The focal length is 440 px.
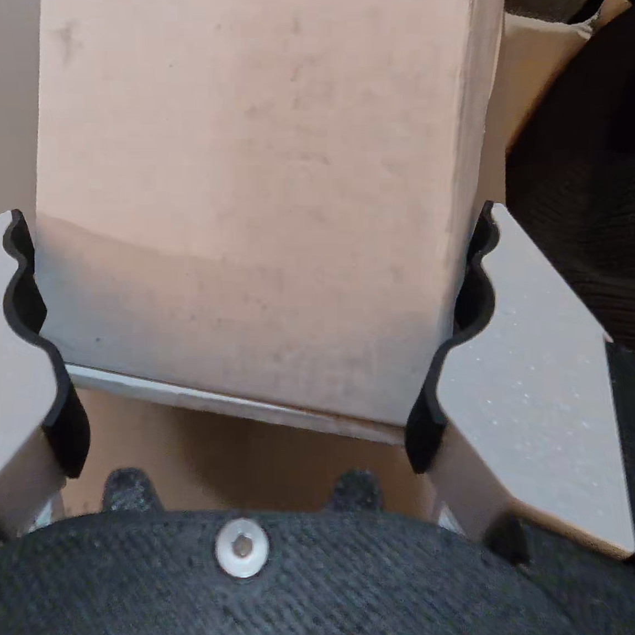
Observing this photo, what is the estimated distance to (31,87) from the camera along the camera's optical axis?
148 mm

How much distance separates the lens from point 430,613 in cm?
5.3

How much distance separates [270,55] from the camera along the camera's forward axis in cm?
9.0

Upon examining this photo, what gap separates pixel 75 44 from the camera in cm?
9.5

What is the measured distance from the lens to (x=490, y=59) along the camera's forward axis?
0.13 meters

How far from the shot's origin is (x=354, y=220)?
0.313 feet

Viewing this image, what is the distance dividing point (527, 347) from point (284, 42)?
7.8 cm

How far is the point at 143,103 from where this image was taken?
96mm

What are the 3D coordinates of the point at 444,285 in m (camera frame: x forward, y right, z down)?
(0.097, 0.025, -0.008)

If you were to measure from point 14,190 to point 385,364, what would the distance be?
149 millimetres

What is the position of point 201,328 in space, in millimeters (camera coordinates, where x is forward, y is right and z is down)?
(106, -28, 1)

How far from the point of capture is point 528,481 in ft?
0.23

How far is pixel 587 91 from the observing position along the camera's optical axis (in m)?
0.31

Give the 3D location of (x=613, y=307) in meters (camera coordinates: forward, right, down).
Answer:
(0.262, 0.151, -0.011)
